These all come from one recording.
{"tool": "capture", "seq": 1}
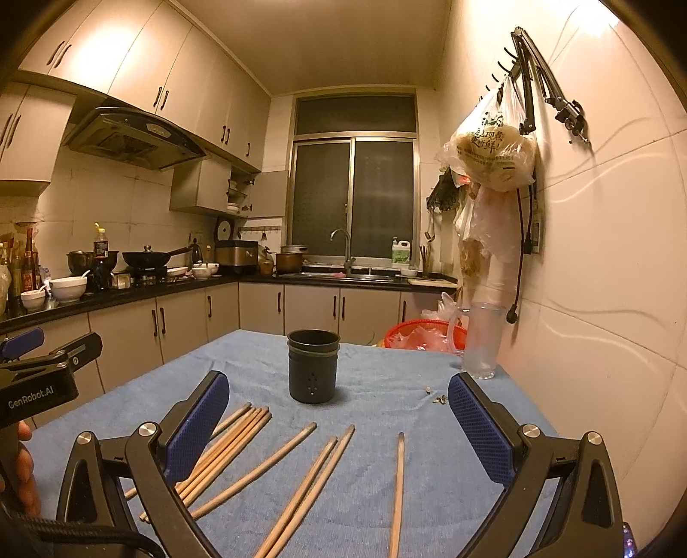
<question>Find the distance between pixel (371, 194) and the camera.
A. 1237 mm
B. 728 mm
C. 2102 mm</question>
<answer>C</answer>
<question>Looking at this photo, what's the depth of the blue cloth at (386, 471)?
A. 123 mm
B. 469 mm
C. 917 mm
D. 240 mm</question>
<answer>D</answer>
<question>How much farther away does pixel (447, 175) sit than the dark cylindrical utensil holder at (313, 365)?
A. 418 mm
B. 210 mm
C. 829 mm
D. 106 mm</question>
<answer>C</answer>
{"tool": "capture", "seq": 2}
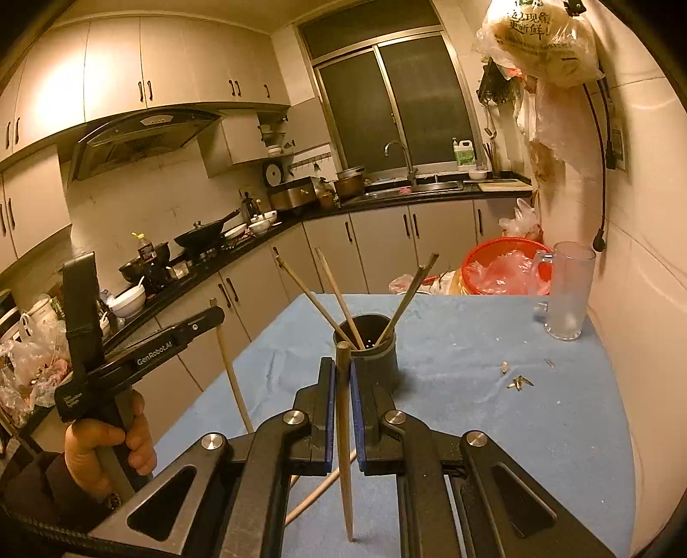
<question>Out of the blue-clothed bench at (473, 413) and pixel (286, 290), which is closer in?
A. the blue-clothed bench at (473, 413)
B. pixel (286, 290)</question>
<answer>A</answer>
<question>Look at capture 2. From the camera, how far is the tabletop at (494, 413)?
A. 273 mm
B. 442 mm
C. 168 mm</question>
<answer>A</answer>
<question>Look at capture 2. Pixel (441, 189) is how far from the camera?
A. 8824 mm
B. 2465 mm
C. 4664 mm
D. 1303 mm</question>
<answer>D</answer>
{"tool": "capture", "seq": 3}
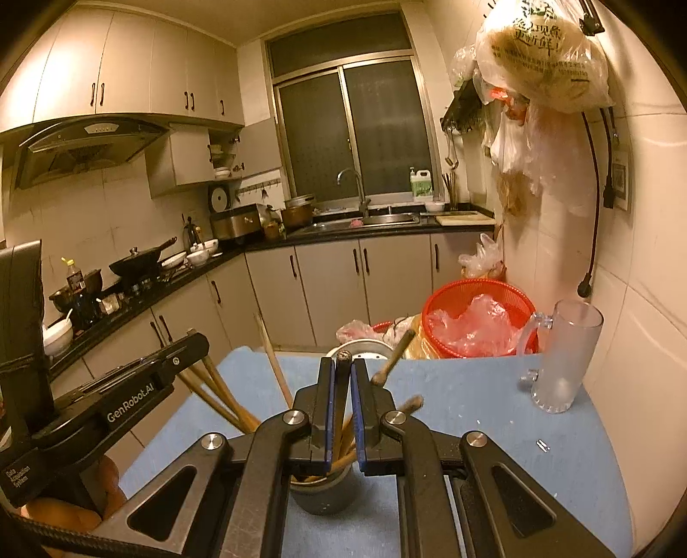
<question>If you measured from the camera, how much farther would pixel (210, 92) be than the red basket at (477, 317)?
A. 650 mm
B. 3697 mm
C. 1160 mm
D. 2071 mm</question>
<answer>A</answer>
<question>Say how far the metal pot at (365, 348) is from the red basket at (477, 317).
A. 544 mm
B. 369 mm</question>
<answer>B</answer>
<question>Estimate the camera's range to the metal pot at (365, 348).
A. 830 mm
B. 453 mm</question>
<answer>A</answer>
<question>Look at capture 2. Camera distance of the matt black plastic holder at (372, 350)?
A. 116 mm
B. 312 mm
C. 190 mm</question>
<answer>B</answer>
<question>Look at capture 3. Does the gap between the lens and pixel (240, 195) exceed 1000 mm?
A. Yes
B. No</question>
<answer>A</answer>
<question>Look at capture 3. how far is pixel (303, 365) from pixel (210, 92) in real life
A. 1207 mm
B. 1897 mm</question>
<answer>B</answer>
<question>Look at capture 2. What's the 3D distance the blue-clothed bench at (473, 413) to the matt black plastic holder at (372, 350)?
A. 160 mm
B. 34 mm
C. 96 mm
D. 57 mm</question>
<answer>A</answer>
